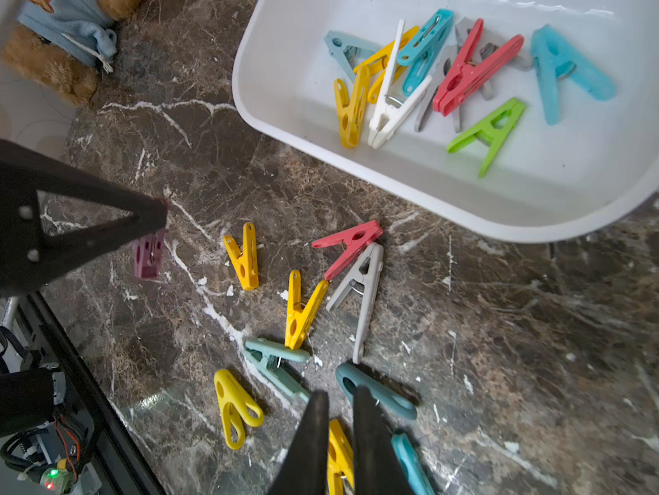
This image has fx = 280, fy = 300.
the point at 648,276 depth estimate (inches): 5.4
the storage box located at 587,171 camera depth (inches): 5.9
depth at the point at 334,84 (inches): 8.9
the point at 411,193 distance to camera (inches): 5.2
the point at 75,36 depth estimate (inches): 15.5
